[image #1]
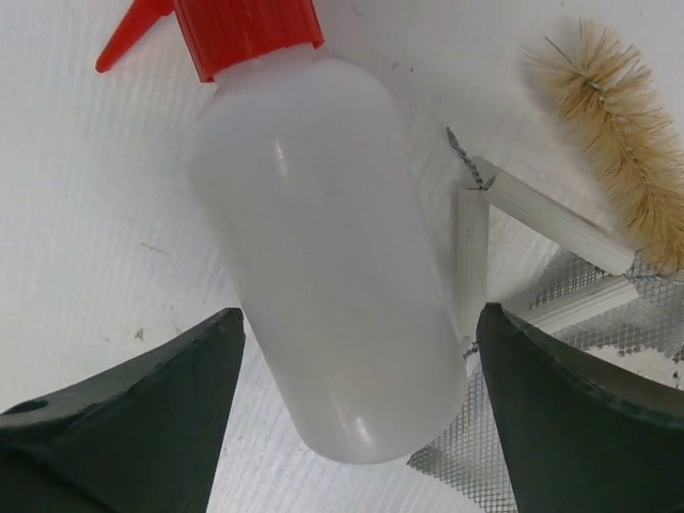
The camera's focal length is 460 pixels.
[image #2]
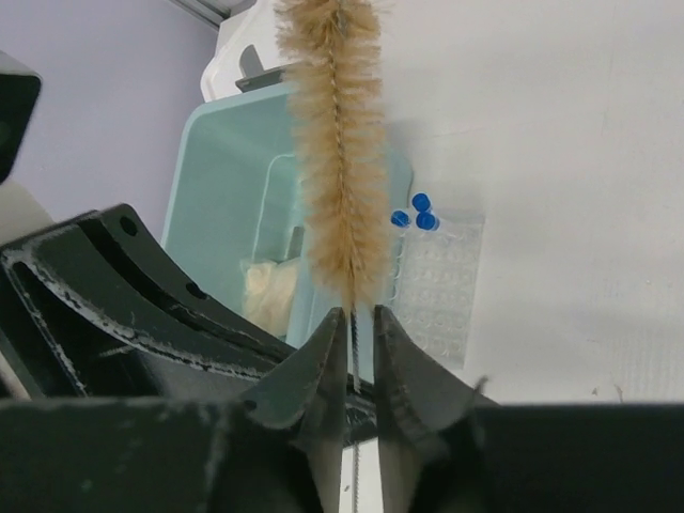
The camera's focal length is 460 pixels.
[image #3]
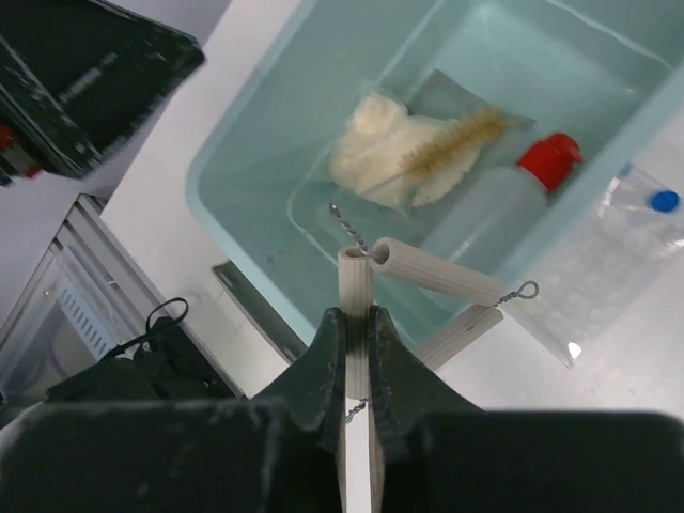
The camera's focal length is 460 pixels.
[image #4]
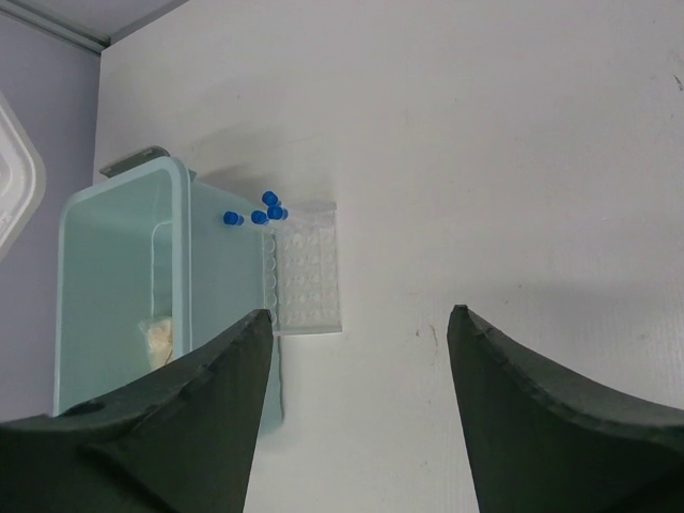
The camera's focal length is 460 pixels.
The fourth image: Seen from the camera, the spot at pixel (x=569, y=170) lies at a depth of 36 centimeters.
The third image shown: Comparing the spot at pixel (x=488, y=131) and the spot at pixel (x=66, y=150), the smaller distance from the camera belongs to the spot at pixel (x=66, y=150).
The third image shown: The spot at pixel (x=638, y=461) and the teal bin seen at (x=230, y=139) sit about 32 centimeters from each other.
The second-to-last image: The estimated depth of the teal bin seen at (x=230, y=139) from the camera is 32 centimeters.
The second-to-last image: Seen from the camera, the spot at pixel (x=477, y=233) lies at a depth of 32 centimeters.
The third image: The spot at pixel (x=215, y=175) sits 33 centimeters from the camera.
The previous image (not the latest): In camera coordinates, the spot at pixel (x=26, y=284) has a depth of 64 centimeters.
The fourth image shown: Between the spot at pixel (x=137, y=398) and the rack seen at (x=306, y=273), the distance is 42 centimeters.
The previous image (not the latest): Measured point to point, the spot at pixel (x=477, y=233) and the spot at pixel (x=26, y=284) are 61 centimeters apart.
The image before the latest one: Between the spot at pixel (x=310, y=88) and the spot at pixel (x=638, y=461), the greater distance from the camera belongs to the spot at pixel (x=310, y=88).
